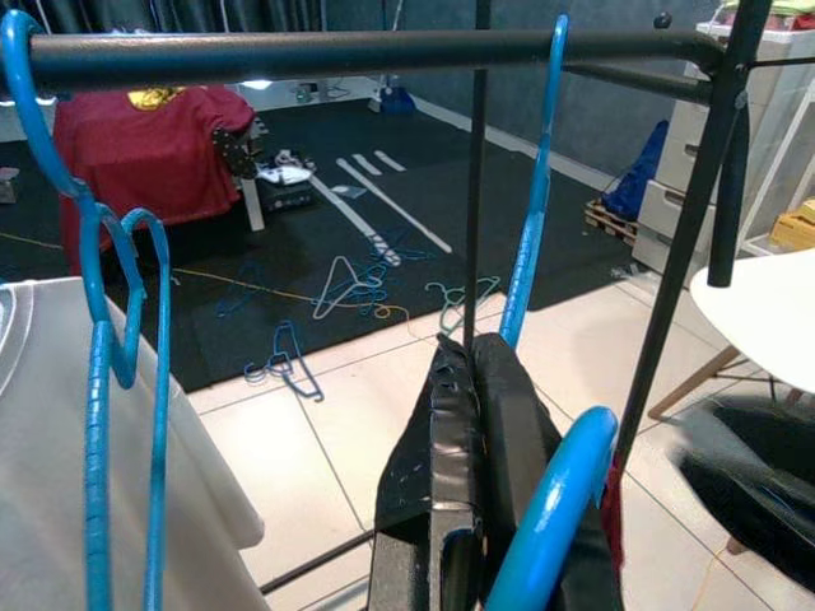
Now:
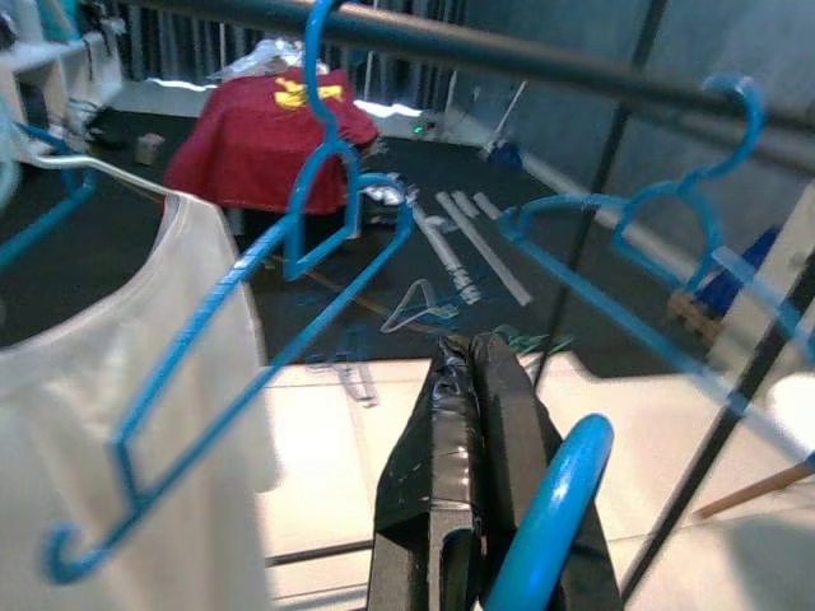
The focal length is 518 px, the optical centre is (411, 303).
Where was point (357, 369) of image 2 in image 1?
[297, 366]
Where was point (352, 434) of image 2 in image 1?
[308, 436]
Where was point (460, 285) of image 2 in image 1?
[382, 249]
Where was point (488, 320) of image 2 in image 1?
[416, 280]
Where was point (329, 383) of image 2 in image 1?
[272, 389]
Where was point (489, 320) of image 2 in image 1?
[417, 280]
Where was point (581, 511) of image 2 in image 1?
on the gripper
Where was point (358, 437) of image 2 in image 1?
[315, 436]
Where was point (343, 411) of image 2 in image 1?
[295, 413]
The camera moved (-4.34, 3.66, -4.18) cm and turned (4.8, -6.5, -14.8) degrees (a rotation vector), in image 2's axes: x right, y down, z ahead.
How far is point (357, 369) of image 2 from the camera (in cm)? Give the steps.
Match in image 1: (297, 366)
Lens distortion: small
With the camera's turn undone = (297, 366) rotated by (-4.8, 6.5, 14.8) degrees = (338, 385)
Parallax in x = 338 - 357 = -19 px
Pixels from centre = 338 - 411 = -73 px
Depth = (focal length * move right - pixels from centre * move ahead) / parallax = (518 * (-4.34) - (-73) * (-4.18)) / (-19) = (-2248.12 - 305.14) / (-19) = -2553.26 / (-19) = 134.4 cm
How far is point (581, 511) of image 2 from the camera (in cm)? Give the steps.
Match in image 1: it moves with the camera, so can't triangulate
Depth by eye ≈ 6.0 cm
